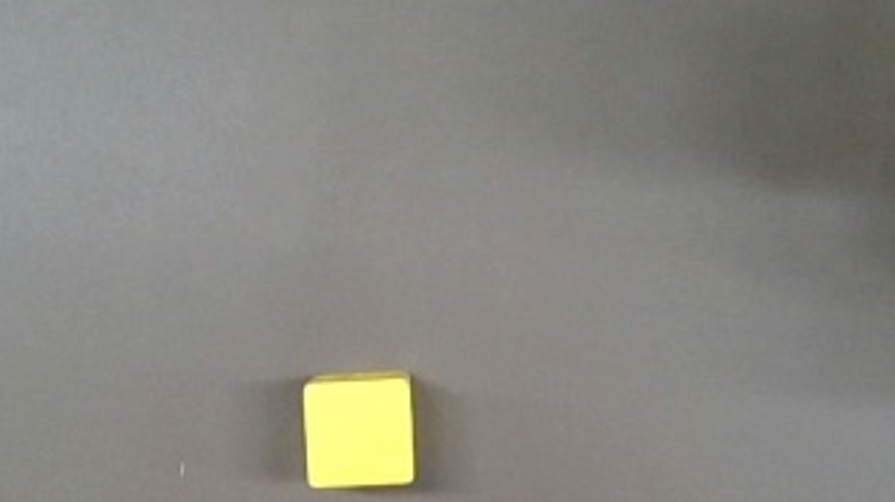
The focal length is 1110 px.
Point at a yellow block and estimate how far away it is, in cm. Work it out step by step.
Pixel: (357, 414)
Edge pixels: (360, 374), (360, 486)
Size in the image = 486 - 374 = 112 px
Actual size ≈ 5.2 cm
Depth = focal length * actual size / size in the image = 1110 * 5.2 / 112 = 51.5 cm
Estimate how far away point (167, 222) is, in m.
0.557
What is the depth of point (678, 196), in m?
0.543
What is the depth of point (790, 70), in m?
0.533
